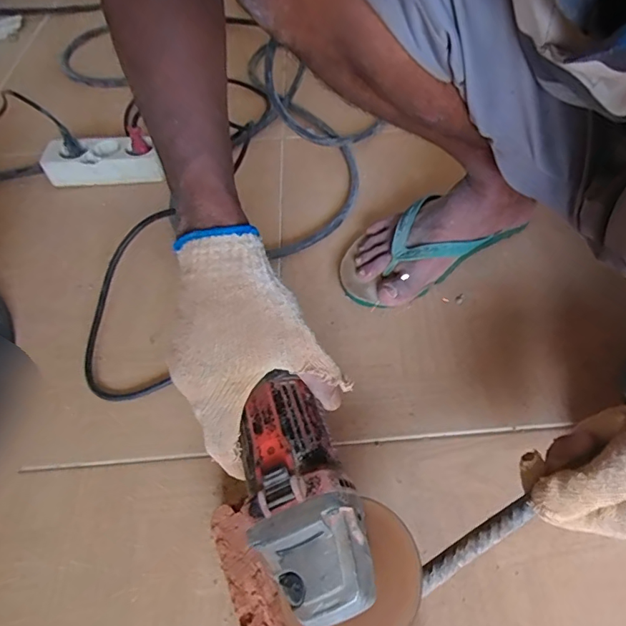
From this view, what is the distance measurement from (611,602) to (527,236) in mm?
407

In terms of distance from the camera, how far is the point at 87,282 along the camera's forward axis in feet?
2.10

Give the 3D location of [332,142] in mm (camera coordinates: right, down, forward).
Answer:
(31, -248, 718)

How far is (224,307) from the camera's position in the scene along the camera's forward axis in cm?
32.0

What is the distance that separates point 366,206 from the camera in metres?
0.66

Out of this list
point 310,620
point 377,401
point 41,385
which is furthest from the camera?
point 41,385

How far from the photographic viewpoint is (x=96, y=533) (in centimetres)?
43.6

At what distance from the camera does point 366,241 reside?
591 mm

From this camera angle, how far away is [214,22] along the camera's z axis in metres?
0.36

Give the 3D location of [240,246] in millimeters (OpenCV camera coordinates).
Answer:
(-46, -43, 329)

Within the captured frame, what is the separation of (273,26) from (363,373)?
0.33 m

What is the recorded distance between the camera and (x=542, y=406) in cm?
46.4

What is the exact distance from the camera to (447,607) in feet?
1.22

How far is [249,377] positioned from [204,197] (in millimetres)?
121

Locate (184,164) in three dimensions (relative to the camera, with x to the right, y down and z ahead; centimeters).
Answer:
(-8.3, -9.7, 33.5)

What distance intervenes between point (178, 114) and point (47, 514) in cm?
35.8

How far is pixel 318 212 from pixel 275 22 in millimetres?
407

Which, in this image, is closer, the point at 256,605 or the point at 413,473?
the point at 256,605

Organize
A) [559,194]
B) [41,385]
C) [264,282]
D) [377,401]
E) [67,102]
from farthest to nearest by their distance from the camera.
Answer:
[67,102] > [41,385] > [377,401] > [559,194] > [264,282]

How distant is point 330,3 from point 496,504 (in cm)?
39.1

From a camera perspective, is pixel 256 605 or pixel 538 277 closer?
pixel 256 605

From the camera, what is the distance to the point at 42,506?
0.46 metres

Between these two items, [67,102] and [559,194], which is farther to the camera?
[67,102]
